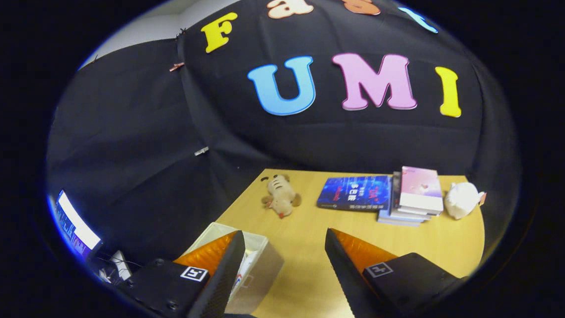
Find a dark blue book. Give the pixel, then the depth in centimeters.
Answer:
(355,192), 55.3 centimeters

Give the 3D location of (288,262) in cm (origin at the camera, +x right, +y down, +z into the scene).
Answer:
(1.7, 35.3, 39.4)

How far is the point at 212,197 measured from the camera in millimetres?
1071

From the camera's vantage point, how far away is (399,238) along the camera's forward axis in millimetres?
346

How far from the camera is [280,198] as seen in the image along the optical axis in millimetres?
620

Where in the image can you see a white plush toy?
(461, 199)

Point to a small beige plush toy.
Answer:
(280, 196)

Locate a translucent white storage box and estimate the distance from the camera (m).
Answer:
[256,272], 0.273 m

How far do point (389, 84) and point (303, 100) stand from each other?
0.420 m

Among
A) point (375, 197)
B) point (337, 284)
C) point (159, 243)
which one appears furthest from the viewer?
point (159, 243)

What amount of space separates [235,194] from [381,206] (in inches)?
39.72

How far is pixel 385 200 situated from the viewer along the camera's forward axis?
44.2cm

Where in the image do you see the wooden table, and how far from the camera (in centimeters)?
(311,277), 32.6 centimeters

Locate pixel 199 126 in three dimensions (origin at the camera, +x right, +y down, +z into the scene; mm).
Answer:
(-593, -276, 1047)

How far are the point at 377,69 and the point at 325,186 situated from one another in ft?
2.095

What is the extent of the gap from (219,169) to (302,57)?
3.243 ft

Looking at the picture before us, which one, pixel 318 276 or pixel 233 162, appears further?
pixel 233 162

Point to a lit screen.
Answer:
[75, 227]

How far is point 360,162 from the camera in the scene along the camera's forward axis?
2.544ft

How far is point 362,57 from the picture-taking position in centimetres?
49.8

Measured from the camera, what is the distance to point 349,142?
0.748 meters

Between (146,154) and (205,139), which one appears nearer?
(146,154)

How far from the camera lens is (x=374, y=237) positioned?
1.283 ft
